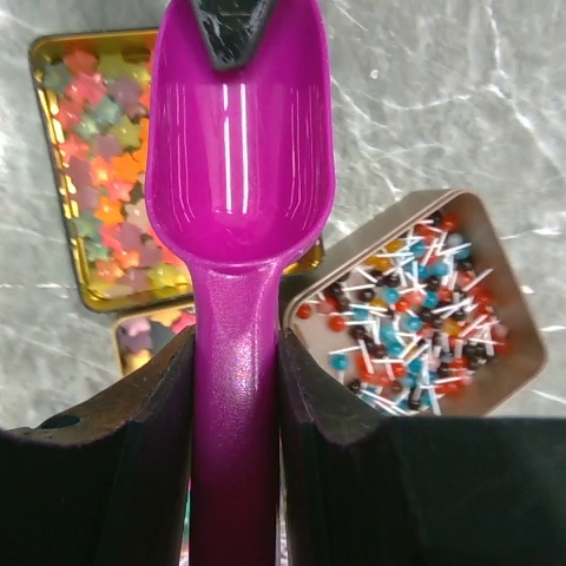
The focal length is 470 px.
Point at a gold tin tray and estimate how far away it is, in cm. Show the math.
Pixel: (101, 142)
Edges: (91, 33), (129, 312)
Size in the image = sqrt((129 - 91)^2 + (312 - 33)^2) = 282 px
Real size ≈ 17.7 cm
Depth = focal length * real size / size in the image = 470 * 17.7 / 282 = 29.5 cm
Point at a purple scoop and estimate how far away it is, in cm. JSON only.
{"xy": [241, 171], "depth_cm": 16.5}
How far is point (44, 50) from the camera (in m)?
0.277
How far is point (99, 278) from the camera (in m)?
0.338
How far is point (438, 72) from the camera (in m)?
0.391
